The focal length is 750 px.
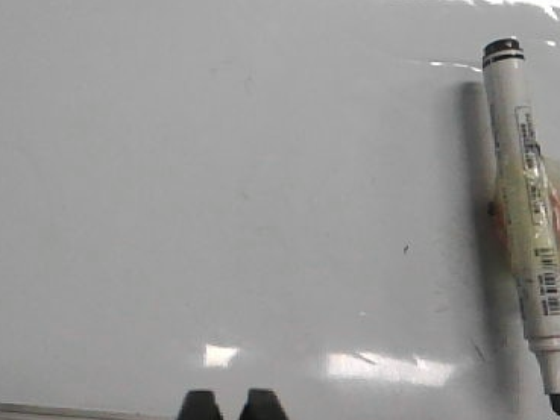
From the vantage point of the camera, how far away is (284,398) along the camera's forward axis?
26.6cm

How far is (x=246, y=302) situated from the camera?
27.1 cm

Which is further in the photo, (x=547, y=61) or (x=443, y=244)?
(x=547, y=61)

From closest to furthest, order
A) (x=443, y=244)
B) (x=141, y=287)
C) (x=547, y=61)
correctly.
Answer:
(x=141, y=287)
(x=443, y=244)
(x=547, y=61)

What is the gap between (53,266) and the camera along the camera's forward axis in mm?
263

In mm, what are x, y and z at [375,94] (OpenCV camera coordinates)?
(37, -45, 296)

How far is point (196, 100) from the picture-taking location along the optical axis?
28.4 centimetres

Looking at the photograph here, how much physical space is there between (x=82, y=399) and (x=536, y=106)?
206mm

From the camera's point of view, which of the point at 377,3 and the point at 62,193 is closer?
the point at 62,193

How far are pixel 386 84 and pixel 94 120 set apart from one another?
113mm

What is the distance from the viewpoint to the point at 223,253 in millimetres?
273

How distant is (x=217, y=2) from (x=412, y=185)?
4.08 inches

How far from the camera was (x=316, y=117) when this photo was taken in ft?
0.951

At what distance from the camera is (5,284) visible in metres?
0.259

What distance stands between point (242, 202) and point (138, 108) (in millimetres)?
53

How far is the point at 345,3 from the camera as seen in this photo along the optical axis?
30.2 centimetres

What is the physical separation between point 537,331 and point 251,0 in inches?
6.37

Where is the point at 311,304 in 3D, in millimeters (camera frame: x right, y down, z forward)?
(12, 35, 275)

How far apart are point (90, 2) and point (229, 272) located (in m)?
0.117

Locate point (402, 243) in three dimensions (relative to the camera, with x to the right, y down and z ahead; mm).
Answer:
(46, 13, 285)

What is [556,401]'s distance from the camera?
25.8cm

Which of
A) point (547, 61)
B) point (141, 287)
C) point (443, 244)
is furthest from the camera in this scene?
point (547, 61)

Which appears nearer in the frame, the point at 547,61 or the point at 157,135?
the point at 157,135
